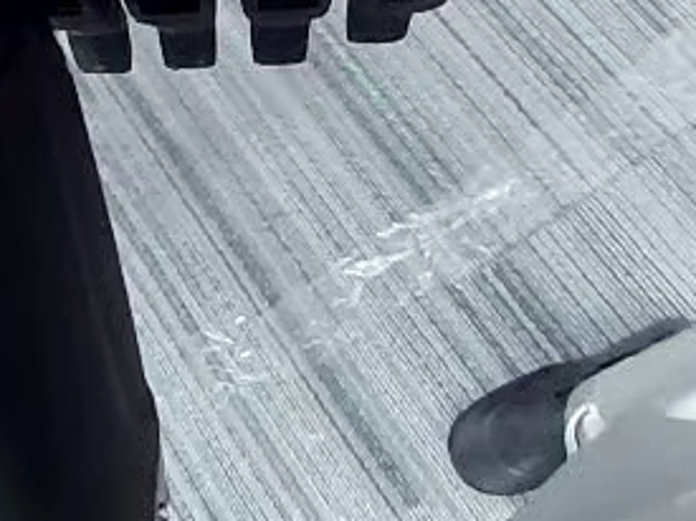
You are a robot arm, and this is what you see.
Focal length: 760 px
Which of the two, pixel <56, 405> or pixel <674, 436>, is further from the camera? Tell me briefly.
Pixel <674, 436>.
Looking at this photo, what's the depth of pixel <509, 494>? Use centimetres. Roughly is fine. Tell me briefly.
About 59 centimeters from the camera.
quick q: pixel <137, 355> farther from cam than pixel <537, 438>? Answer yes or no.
no
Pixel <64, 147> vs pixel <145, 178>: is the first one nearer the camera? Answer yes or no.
yes
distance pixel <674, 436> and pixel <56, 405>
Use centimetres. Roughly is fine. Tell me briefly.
Looks like 20 centimeters.
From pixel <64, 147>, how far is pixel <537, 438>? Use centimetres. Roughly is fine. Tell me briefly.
The distance is about 53 centimeters.
